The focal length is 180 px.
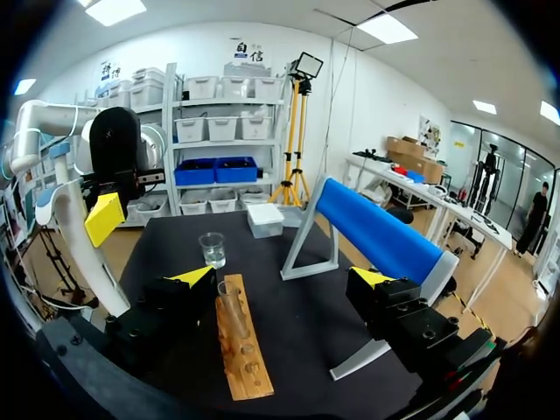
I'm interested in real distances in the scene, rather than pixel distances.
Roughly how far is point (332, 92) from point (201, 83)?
180.1 cm

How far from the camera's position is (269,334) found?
301 mm

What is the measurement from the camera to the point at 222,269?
463mm

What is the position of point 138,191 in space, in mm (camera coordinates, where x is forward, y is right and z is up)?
(153, -156, 14)

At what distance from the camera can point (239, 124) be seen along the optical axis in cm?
165.7

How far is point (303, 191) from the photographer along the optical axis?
2676 mm

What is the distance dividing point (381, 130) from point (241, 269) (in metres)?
3.298

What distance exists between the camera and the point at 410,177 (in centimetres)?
167.0

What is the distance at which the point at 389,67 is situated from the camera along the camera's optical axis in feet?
7.470

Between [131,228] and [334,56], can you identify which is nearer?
[131,228]

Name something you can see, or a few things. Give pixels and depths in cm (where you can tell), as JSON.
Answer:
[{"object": "glass test tube", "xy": [231, 309]}, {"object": "rack", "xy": [241, 359], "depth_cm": 18.6}, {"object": "white box", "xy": [265, 219], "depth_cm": 60.9}]

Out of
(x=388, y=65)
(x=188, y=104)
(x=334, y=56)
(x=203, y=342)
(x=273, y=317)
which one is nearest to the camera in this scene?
(x=203, y=342)

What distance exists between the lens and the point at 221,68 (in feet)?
5.616

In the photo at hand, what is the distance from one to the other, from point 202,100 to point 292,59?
138.6 centimetres

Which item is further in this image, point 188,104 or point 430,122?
point 430,122

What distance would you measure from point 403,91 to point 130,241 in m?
4.948

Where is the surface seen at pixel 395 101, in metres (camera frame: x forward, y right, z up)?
(2.600, 2.101, 1.921)

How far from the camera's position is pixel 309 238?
622 mm
